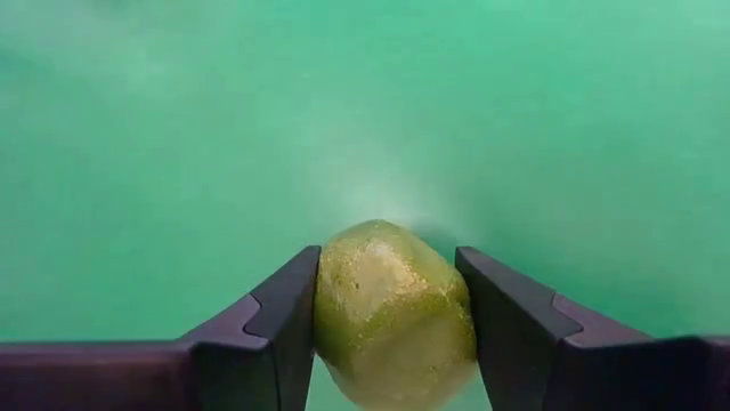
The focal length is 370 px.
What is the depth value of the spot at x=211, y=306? 168 mm
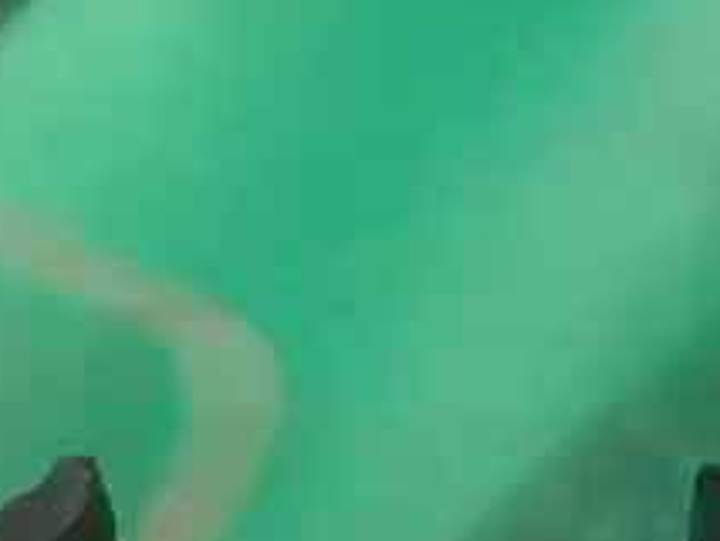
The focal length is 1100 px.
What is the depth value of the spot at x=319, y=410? 331 mm
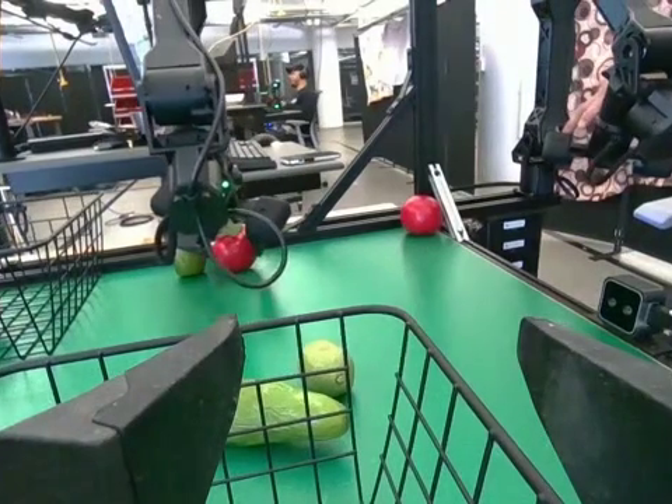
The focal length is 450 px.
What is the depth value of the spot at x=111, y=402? 65 mm
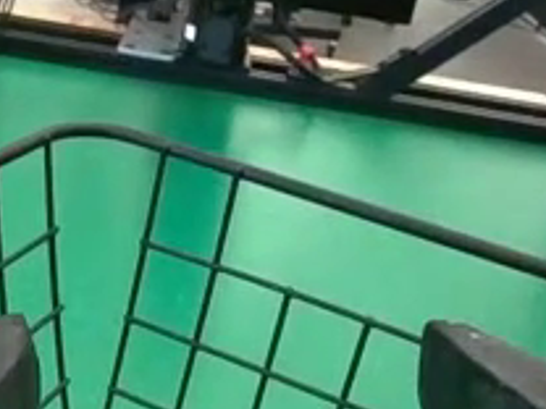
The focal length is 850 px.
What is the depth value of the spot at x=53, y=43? 755 mm
